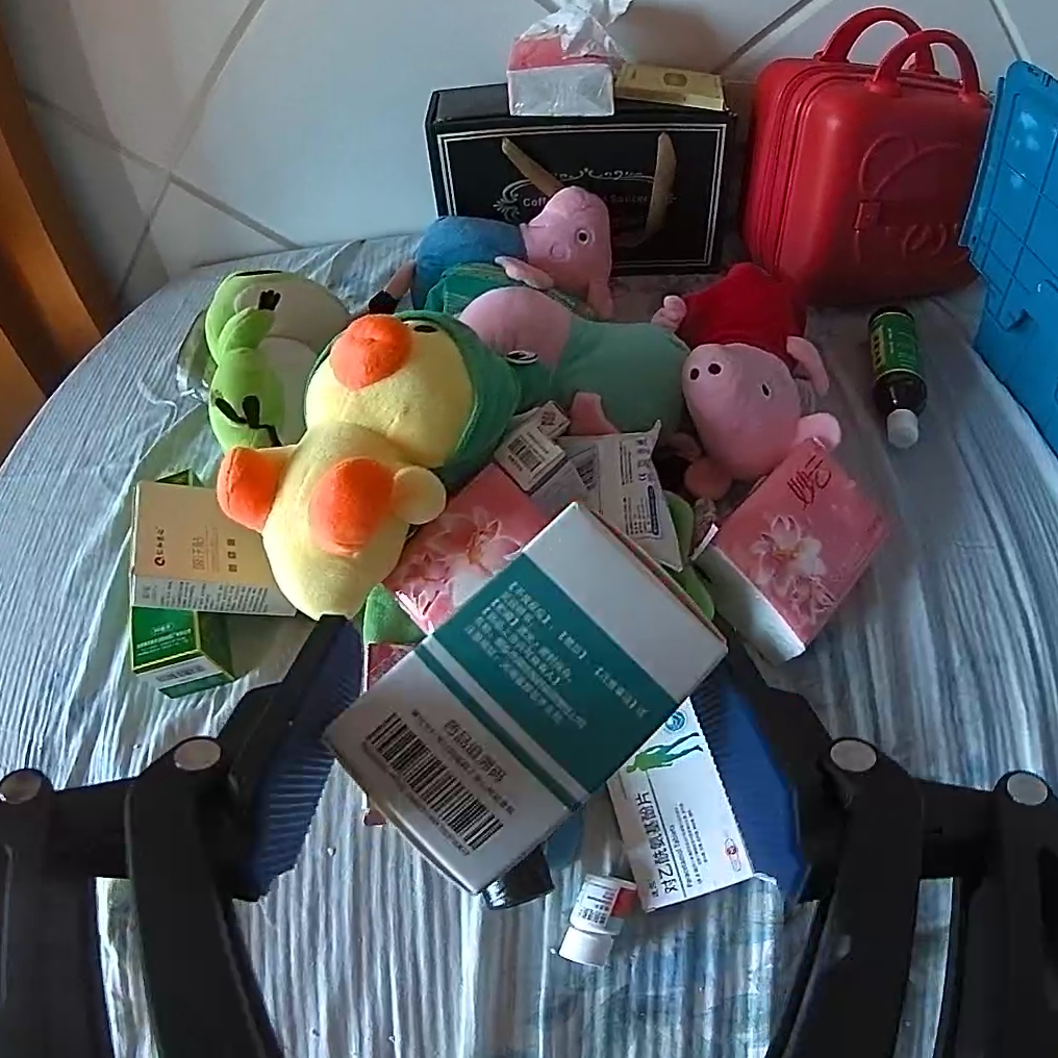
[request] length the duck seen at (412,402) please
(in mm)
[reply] 161 mm
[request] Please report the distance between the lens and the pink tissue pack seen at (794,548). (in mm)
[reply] 352 mm
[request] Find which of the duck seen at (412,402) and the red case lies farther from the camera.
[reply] the red case
